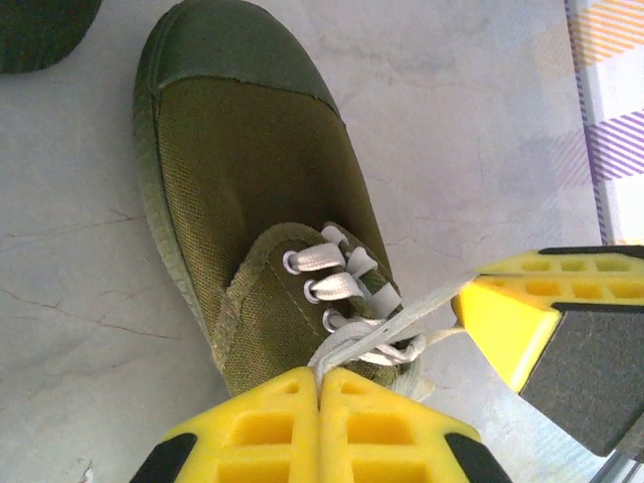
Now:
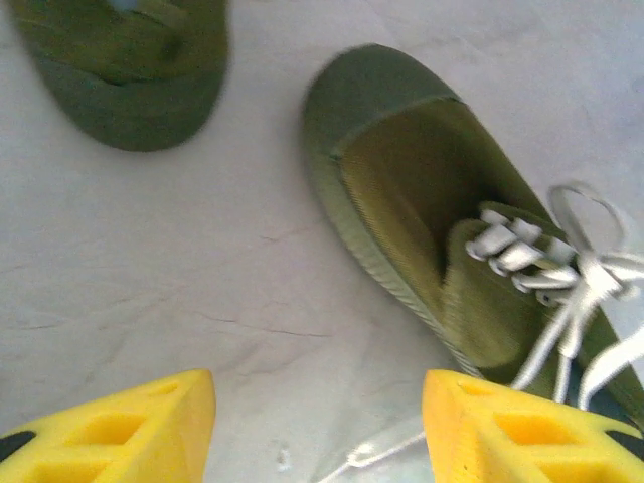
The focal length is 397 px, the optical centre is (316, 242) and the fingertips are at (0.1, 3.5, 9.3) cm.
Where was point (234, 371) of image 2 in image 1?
[40, 369]
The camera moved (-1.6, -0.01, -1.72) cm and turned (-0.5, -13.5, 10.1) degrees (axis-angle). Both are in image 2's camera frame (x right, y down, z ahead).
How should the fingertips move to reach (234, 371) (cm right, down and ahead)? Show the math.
Match in image 1: (40, 369)
Lens distortion: small
Without the rotation = (40, 369) rotated by (0.5, 13.5, -10.1) degrees = (183, 385)
Disparity in x = 183 - 234 = -51 px
Pixels from centre = 183 - 316 = -133 px
Depth = (focal length * move right - pixels from centre * move ahead) / disparity = (397 * (-1.6) - (-133) * (-1.72)) / (-51) = (-635.2 - 228.76) / (-51) = -863.96 / (-51) = 16.9 cm
Right of the camera = (x - centre x) * depth / focal length = (234 - 316) * 16.9 / 397 = -3.5 cm
Down from the camera = (y - centre y) * depth / focal length = (371 - 242) * 16.9 / 397 = 5.5 cm
From the fingertips = (right, down, depth) - fingertips = (-3.5, 5.5, 16.9) - (0.1, 3.5, 9.3) = (-3.6, 2.0, 7.6) cm
Between the fingers? no
